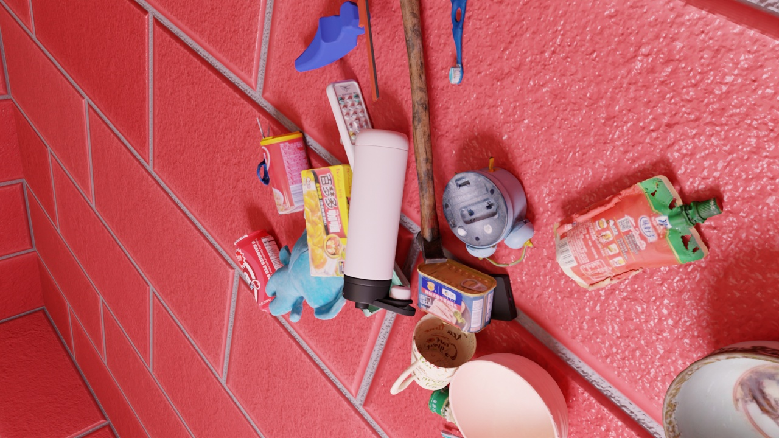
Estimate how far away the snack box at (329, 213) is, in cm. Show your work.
Opposite edges: (326, 167), (326, 276)
Real size ≈ 15.3 cm
Apparent size = 276 − 167 = 109 px
Focal length ≈ 560 px
Depth = focal length × real size ÷ apparent size = 560 × 15.3 ÷ 109 = 78.6 cm
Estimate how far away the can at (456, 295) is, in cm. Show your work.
Opposite edges: (417, 294), (493, 294)
Real size ≈ 9.4 cm
Apparent size = 493 − 417 = 76 px
Depth = focal length × real size ÷ apparent size = 560 × 9.4 ÷ 76 = 69.3 cm
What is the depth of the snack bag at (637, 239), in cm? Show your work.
Opposite edges: (556, 254), (720, 207)
Real size ≈ 16.2 cm
Apparent size = √((720 − 556)² + (254 − 207)²) = 171 px
Depth = focal length × real size ÷ apparent size = 560 × 16.2 ÷ 171 = 53.1 cm
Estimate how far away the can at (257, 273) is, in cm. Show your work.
Opposite edges: (240, 237), (268, 310)
Real size ≈ 14.3 cm
Apparent size = √((268 − 240)² + (310 − 237)²) = 78 px
Depth = focal length × real size ÷ apparent size = 560 × 14.3 ÷ 78 = 102.7 cm
